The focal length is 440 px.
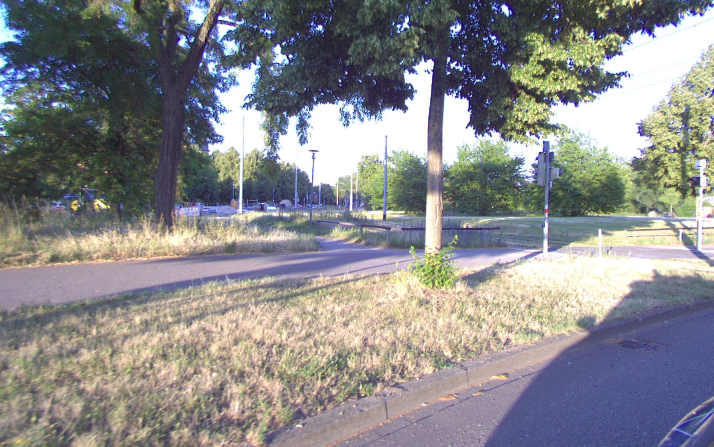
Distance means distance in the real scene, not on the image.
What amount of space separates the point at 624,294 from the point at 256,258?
298 inches

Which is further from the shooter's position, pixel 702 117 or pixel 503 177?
pixel 503 177

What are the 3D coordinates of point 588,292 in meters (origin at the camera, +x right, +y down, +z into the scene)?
(3.82, 1.10, 7.43)

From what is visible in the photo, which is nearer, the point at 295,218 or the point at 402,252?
the point at 402,252

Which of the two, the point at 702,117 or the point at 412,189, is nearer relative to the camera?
the point at 702,117

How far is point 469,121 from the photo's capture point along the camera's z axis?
29.1 ft

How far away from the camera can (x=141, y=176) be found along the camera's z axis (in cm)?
2165

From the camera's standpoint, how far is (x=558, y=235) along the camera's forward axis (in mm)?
24688

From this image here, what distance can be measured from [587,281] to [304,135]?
8153mm

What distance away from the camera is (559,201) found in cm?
4976

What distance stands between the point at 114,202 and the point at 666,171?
29098 millimetres

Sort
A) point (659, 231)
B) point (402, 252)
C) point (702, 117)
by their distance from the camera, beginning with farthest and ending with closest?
point (659, 231) → point (702, 117) → point (402, 252)

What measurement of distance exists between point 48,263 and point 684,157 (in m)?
28.5

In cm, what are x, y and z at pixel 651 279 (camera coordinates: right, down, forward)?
(572, 104, 880)

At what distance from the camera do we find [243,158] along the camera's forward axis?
4177 centimetres

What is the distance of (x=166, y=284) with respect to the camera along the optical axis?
7.48m

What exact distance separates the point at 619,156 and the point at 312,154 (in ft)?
135

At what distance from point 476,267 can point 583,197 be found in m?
43.0

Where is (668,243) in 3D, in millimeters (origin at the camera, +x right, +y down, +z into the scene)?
(13608, 842, 19768)

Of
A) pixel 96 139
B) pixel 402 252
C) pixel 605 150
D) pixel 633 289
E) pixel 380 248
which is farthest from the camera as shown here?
pixel 605 150

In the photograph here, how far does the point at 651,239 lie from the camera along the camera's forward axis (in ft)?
68.0

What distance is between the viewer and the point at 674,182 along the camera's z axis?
991 inches

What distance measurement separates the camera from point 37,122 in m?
17.9
